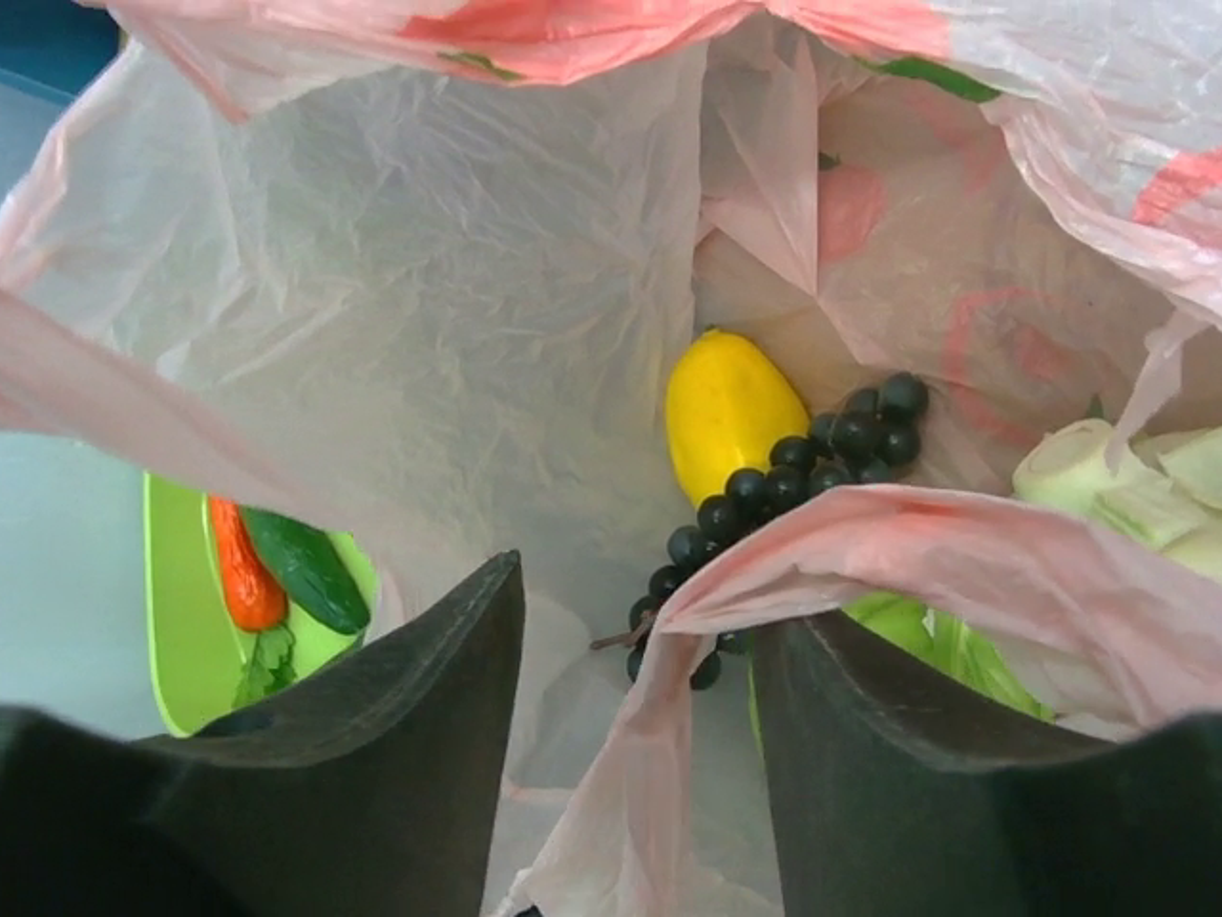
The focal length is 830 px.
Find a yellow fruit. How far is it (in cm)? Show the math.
Location: (736, 409)
Endpoints: (671, 449), (777, 369)
Span in the image = √((777 − 671)² + (449 − 369)²) = 133 px
Physical span ≈ 5.8 cm
Depth = focal length × physical span ÷ span in the image = 830 × 5.8 ÷ 133 = 36.2 cm
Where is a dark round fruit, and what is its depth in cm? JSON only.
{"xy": [904, 392], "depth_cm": 31.6}
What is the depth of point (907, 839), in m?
0.06
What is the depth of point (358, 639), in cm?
55.5
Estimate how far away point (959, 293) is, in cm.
30.4
